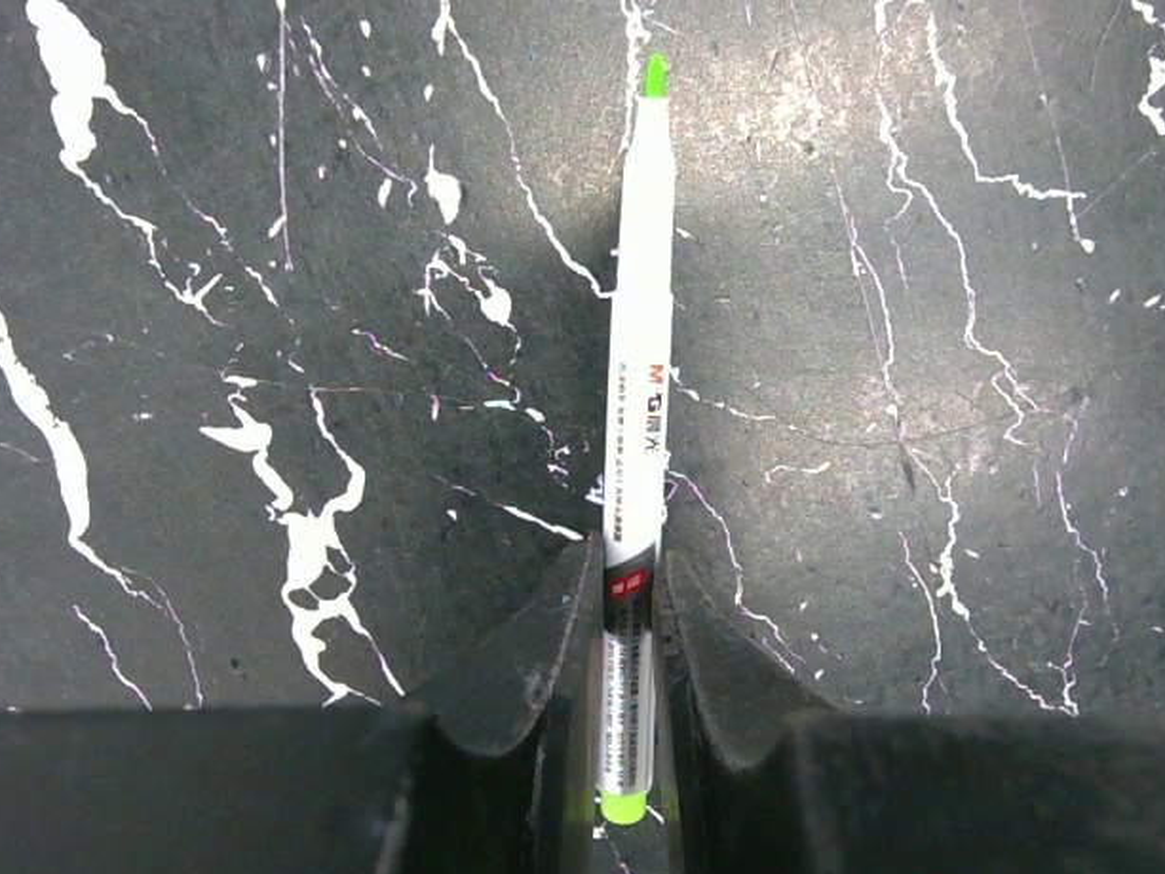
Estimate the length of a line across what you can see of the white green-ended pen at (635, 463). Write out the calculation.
Physical size ≈ 13.9 cm
Endpoints: (621, 823), (651, 56)
Size in pixels = √((651 - 621)² + (823 - 56)²) = 768 px
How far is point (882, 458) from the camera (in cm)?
16.5
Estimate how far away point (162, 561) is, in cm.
16.8
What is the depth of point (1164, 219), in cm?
15.4
